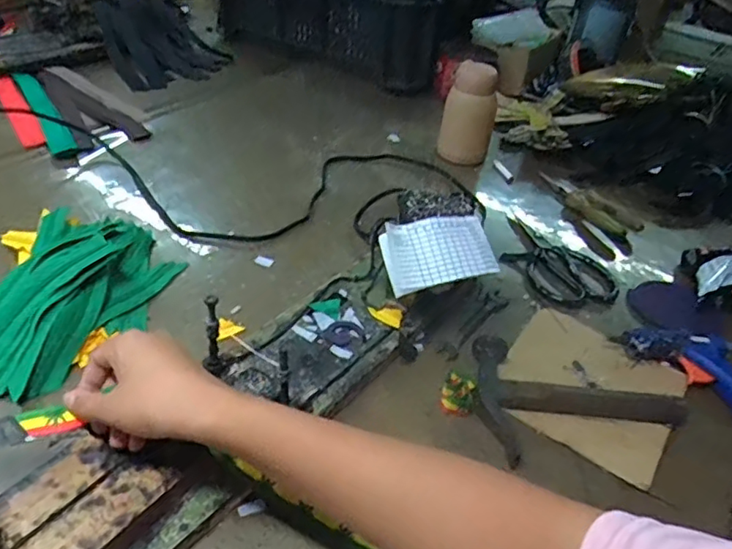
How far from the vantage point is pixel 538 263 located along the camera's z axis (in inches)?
27.30

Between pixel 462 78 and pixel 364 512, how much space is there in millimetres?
677

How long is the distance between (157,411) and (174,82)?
842mm

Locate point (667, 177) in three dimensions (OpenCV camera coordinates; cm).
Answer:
(43.5, -14.0, 83.9)

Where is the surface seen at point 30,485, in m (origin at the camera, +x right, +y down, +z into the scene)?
(-0.213, 0.134, 0.370)

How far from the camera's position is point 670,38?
1.362 metres

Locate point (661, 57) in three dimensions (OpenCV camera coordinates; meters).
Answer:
(0.631, -0.464, 1.242)

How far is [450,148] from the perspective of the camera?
86.5 cm

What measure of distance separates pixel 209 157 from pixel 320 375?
44.6 centimetres

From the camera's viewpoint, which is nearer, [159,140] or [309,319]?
[309,319]

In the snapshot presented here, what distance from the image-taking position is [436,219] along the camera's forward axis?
53.4 centimetres

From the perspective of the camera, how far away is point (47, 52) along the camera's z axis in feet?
3.395

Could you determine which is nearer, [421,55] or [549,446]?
[549,446]

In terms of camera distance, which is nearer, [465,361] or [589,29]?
[465,361]

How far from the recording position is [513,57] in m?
1.115

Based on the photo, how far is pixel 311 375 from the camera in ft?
1.646

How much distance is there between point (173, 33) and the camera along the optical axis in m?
1.165

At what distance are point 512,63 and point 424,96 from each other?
20.1 centimetres

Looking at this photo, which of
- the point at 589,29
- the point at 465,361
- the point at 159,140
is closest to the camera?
the point at 465,361

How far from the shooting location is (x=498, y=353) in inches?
21.09

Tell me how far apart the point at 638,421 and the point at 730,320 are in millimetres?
251

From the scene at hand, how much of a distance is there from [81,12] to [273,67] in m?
0.392

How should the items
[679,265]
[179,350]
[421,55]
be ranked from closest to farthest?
[179,350], [679,265], [421,55]
